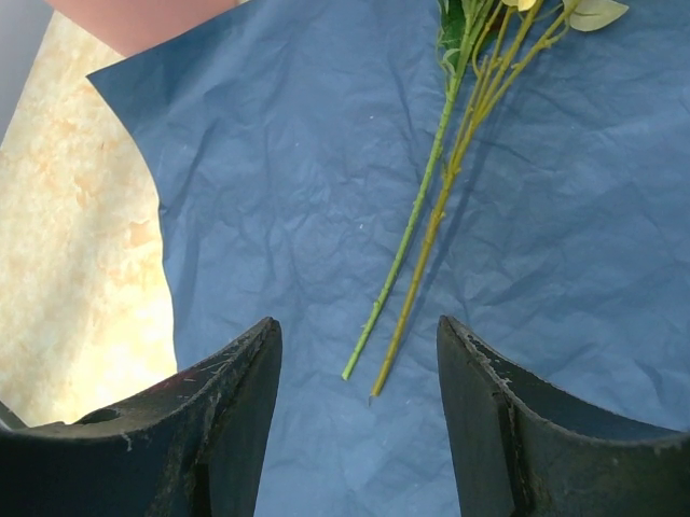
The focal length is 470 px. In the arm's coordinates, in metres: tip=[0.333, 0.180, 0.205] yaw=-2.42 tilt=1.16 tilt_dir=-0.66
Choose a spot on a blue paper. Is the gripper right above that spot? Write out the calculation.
Blue paper: pixel (629, 264)
Going straight down, the gripper lands at: (476, 354)
Error right in the picture ≈ 0.097 m
Error up in the picture ≈ 0.051 m
Picture right, in the arm's axes = (cos(yaw), sin(yaw)) = (cos(-2.42), sin(-2.42)) = (-0.751, -0.661)
Picture up, in the arm's axes = (-sin(yaw), cos(yaw)) = (0.661, -0.751)
Move = error right * picture right + error up * picture up = 0.097 * (-0.751, -0.661) + 0.051 * (0.661, -0.751) = (-0.039, -0.102) m
Target = tip + move = (0.333, 0.180) + (-0.039, -0.102) = (0.294, 0.078) m
Distance to move = sqrt((-0.039)^2 + (-0.102)^2) = 0.109 m
Lined up (within 0.02 m)? 0.109 >= 0.02, so no
